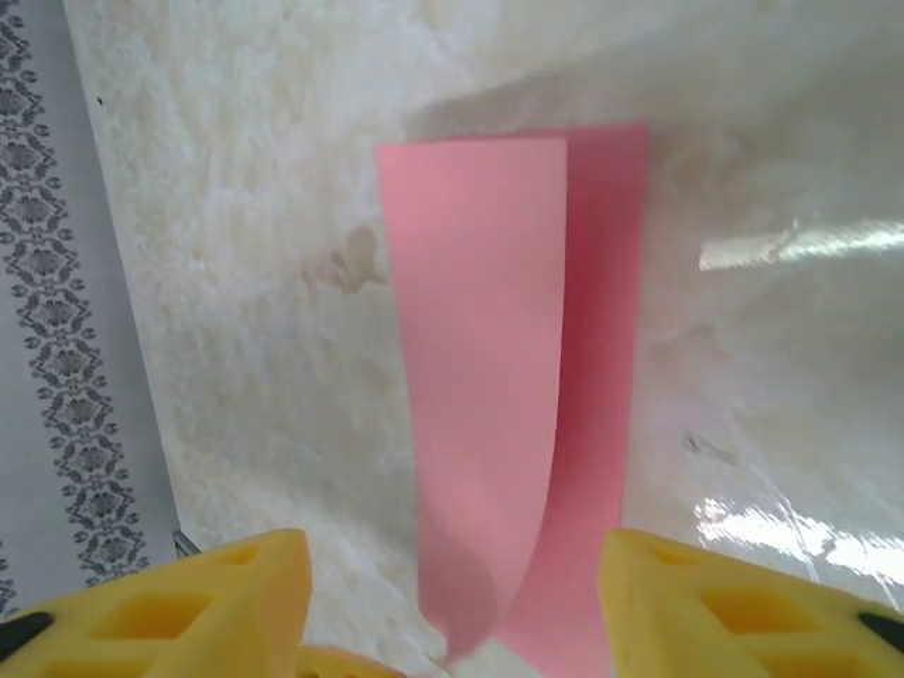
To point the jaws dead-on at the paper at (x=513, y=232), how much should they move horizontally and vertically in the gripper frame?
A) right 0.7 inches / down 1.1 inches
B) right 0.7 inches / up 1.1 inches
B
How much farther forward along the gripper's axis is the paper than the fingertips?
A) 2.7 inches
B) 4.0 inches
B
